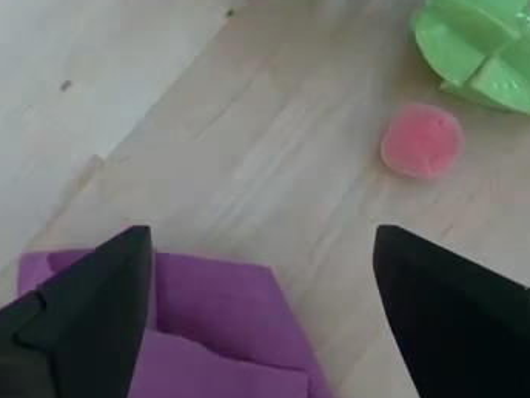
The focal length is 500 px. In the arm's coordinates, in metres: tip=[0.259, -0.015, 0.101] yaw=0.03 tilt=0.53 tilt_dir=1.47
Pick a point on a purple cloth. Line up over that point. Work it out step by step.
Purple cloth: at (227, 383)
Where the gripper would land: (227, 253)
Gap right in the picture ≈ -0.003 m
Gap up in the picture ≈ -0.047 m
Picture right, in the arm's axes = (cos(yaw), sin(yaw)) = (cos(0.03), sin(0.03)) = (1.000, 0.030)
Picture up, in the arm's axes = (-sin(yaw), cos(yaw)) = (-0.030, 1.000)
Move = gap right * picture right + gap up * picture up = -0.003 * (1.000, 0.030) + (-0.047) * (-0.030, 1.000) = (-0.002, -0.047) m
New position = tip + move = (0.259, -0.015) + (-0.002, -0.047) = (0.257, -0.062) m
Length of the move = sqrt((-0.002)^2 + (-0.047)^2) = 0.047 m
Lined up before moving (within 0.02 m)? 0.047 >= 0.02, so no
